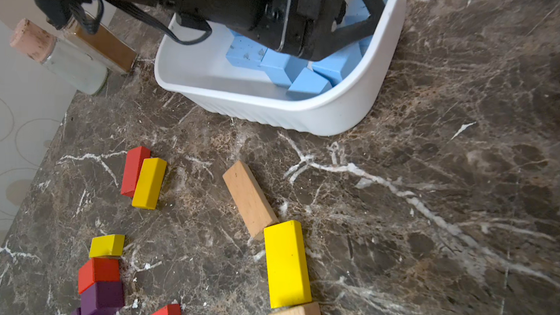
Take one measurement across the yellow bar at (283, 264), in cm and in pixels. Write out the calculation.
True size ≈ 3.3 cm
Edges: (266, 267), (306, 261)
Size in pixels = √((306 - 266)² + (267 - 261)²) = 40 px
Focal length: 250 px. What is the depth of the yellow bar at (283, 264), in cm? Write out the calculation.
Depth = focal length × true size / size in pixels = 250 × 3.3 / 40 = 20.6 cm
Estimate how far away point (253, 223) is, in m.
0.219
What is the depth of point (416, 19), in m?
0.217
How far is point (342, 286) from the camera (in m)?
0.186
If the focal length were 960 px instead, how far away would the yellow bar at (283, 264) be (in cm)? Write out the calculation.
Depth = focal length × true size / size in pixels = 960 × 3.3 / 40 = 79.2 cm
